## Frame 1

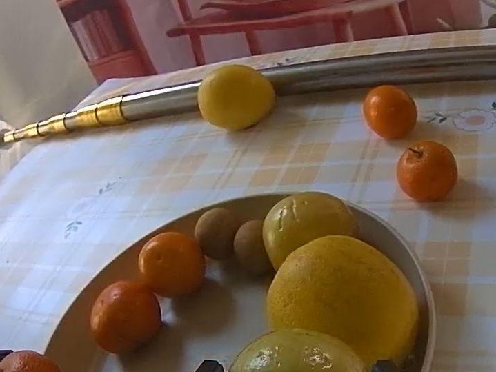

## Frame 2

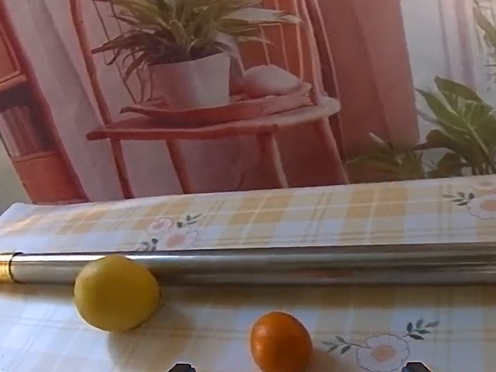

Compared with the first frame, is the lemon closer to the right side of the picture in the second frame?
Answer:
No.
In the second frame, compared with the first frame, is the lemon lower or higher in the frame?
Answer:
Lower.
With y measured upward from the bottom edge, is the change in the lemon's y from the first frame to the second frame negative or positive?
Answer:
Negative.
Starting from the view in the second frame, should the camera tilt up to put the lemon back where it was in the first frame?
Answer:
No.
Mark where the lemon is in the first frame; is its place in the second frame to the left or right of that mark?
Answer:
Left.
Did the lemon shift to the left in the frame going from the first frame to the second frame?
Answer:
Yes.
